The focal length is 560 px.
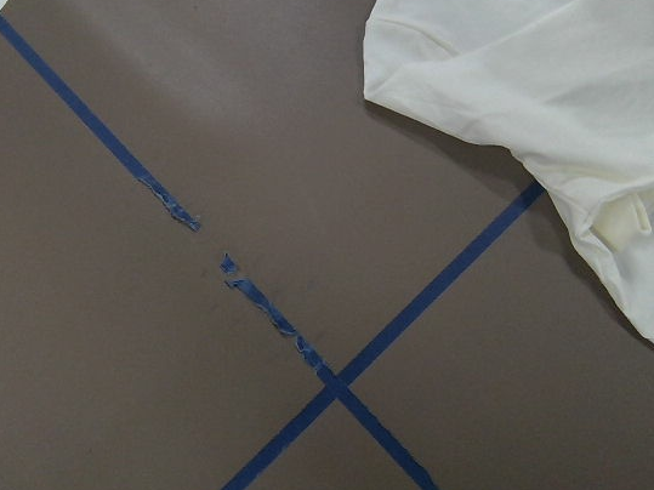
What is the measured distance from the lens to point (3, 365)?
374mm

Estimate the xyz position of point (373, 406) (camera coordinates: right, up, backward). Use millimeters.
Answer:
(29, -102, -358)

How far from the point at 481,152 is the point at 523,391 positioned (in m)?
0.163

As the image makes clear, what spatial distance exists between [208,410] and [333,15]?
303 millimetres

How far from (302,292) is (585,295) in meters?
0.183

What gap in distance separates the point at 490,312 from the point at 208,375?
188 millimetres

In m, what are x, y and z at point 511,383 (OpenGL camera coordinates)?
(0.115, -0.087, -0.358)

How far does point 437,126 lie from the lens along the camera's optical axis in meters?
0.397

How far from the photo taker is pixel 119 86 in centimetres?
42.4

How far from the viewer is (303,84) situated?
1.373 feet

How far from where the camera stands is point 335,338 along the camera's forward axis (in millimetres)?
370

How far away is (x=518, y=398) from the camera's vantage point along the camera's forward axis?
0.356 meters

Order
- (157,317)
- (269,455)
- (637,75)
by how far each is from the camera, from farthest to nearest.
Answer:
1. (637,75)
2. (157,317)
3. (269,455)

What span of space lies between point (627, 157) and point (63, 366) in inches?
15.75

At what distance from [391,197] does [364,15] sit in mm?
149

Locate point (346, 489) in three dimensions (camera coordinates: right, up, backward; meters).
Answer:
(0.012, -0.149, -0.347)

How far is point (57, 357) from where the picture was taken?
374 mm

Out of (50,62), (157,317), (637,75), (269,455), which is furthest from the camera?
(50,62)

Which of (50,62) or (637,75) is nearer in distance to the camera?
(637,75)

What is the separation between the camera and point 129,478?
35.4cm

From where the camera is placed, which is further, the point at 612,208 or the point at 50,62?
the point at 50,62

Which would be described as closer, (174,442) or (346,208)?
(174,442)

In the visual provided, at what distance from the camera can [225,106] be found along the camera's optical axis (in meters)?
0.416
